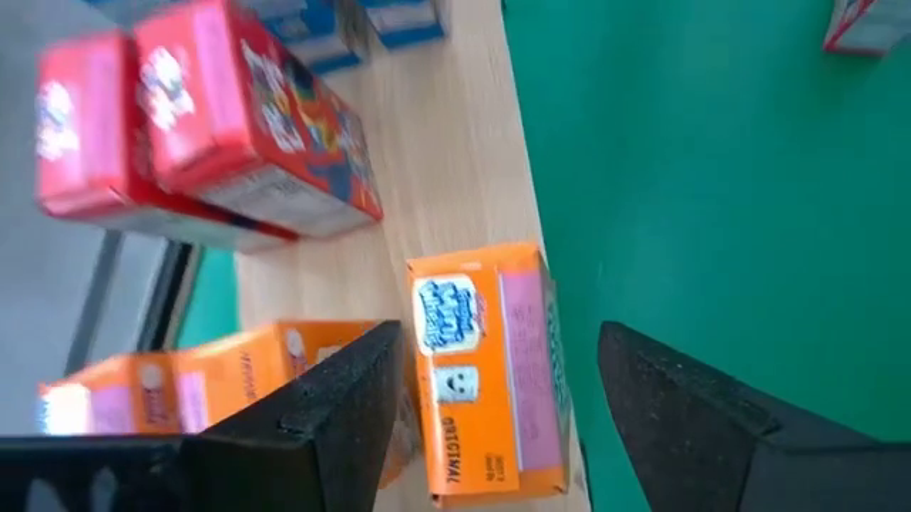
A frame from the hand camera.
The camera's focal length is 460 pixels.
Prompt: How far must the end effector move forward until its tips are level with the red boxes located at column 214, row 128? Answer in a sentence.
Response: The forward distance from the fingertips along the gripper's pointing direction to the red boxes located at column 214, row 128 is 7.4 centimeters.

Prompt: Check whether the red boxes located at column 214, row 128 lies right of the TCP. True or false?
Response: false

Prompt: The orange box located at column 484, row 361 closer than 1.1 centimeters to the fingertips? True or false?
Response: false

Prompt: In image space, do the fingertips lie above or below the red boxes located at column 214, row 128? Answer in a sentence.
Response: The fingertips appear below the red boxes located at column 214, row 128 in the shot.

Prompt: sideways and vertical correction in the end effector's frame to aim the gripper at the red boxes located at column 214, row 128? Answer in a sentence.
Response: The in-plane displacement from the gripper axis to the red boxes located at column 214, row 128 amounts to 9.9 centimeters left and 4.4 centimeters up.

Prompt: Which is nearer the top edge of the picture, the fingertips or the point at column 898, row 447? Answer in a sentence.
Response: The fingertips are closer to the top edge than the point at column 898, row 447.

